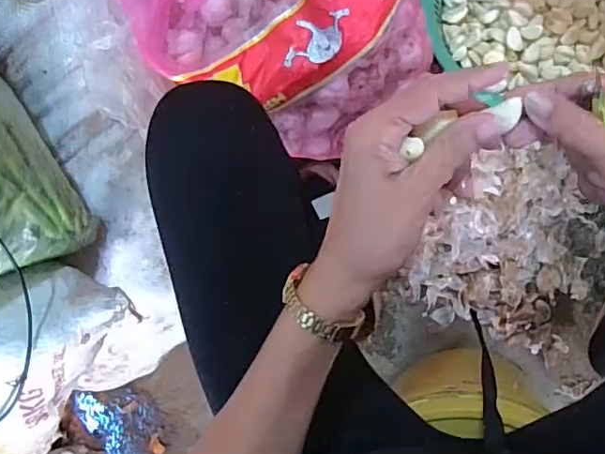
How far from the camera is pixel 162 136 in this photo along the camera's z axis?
0.436 meters

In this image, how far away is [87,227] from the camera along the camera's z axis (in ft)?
1.884

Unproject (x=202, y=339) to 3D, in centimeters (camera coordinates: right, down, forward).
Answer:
(-8.1, 8.6, 44.8)

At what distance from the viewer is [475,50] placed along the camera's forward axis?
715 mm

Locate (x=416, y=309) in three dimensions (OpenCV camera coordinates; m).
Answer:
(0.163, 0.120, 0.821)

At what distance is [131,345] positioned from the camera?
2.341 ft

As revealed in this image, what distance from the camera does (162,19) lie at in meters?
0.575

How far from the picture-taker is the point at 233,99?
0.456 metres

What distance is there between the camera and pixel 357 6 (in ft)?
1.783

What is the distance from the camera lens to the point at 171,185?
0.438 metres

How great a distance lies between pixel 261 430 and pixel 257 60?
379 millimetres

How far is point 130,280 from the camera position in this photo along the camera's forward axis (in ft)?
2.113

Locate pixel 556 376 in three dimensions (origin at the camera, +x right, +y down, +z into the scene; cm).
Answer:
(36.6, 22.2, 77.1)
